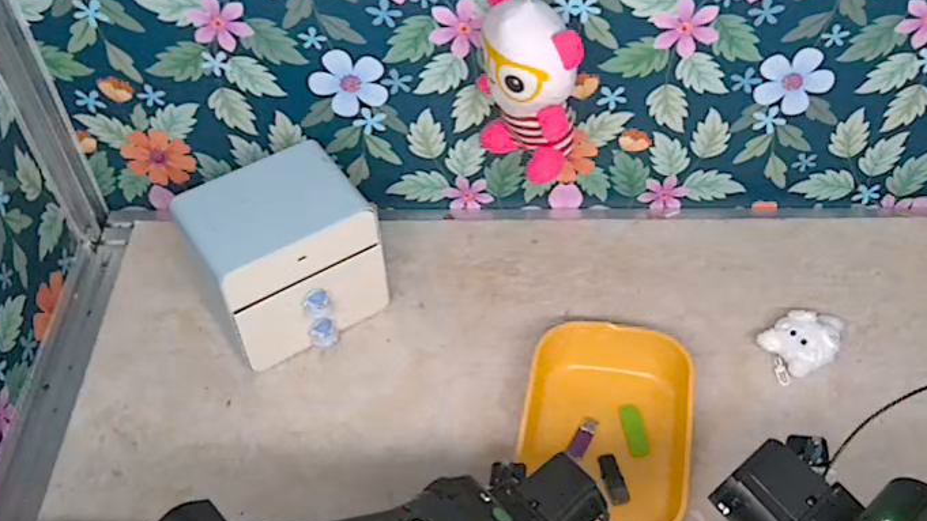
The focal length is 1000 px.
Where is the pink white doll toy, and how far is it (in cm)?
(532, 55), 98.3 cm
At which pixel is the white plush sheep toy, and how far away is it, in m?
(805, 344), 1.065 m
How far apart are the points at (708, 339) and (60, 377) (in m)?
0.722
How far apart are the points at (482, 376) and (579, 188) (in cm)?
29.9
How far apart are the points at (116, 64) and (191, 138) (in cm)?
11.8
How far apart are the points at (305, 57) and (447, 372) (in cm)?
37.9
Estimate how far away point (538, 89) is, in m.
0.995
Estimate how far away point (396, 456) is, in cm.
102.5
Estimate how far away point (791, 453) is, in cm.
65.6
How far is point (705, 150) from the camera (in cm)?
120.0
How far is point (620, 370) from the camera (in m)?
1.060
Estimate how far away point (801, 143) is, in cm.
119.5
